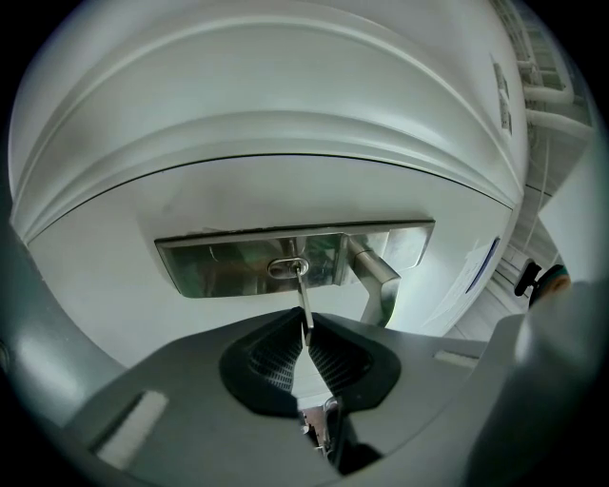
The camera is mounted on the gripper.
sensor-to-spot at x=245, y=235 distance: 122mm
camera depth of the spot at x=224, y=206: 109mm
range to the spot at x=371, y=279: 126mm
